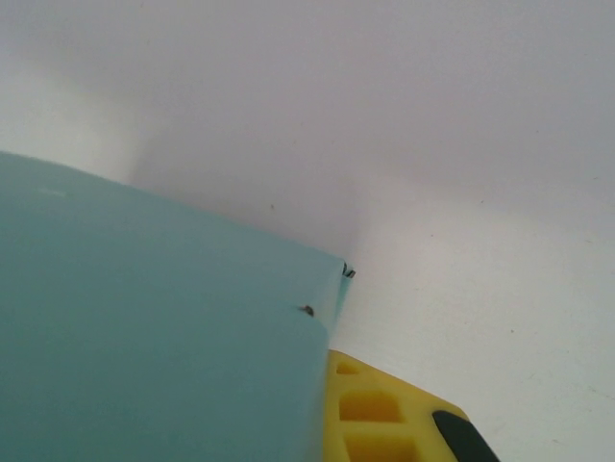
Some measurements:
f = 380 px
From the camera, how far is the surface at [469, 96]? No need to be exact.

0.21 m.

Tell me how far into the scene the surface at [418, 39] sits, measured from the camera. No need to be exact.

0.21 m.

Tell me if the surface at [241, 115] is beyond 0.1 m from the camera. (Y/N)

Y.

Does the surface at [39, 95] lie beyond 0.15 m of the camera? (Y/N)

Y.

